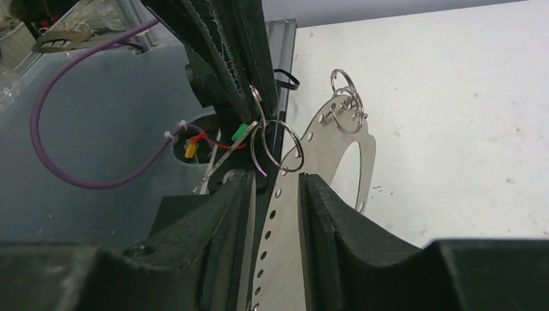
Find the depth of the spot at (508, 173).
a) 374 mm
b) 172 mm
a

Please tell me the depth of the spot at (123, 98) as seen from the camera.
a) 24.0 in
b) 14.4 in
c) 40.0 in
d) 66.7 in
a

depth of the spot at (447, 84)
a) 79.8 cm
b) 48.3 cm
b

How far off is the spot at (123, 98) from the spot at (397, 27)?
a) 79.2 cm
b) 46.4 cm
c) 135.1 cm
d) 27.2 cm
b

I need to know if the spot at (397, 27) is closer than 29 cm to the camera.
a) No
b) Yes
a

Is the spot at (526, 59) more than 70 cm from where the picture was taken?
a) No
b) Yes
a

